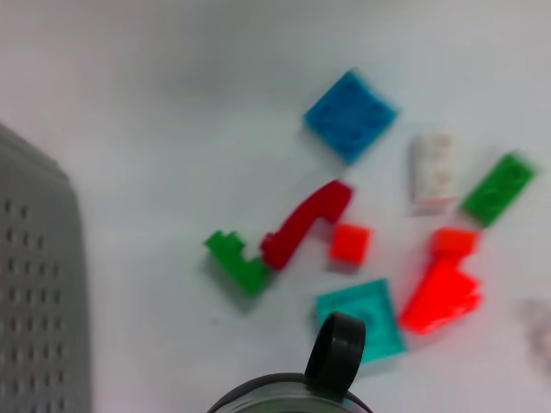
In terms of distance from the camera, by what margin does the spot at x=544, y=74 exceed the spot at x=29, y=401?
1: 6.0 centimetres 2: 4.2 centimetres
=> 1
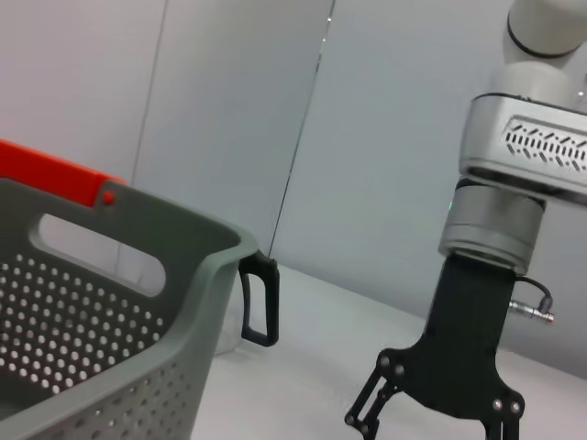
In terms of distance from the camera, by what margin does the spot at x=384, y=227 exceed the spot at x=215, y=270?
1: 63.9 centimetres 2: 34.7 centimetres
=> 1
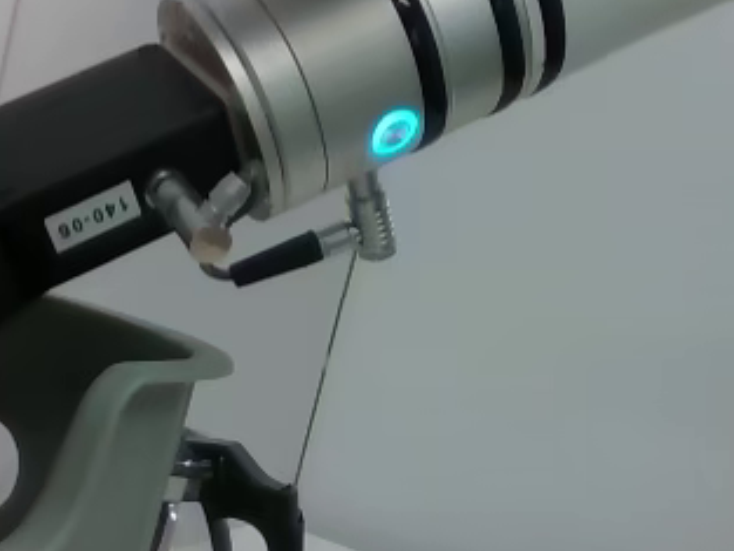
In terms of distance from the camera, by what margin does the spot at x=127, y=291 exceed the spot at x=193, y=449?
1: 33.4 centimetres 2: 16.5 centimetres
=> 2
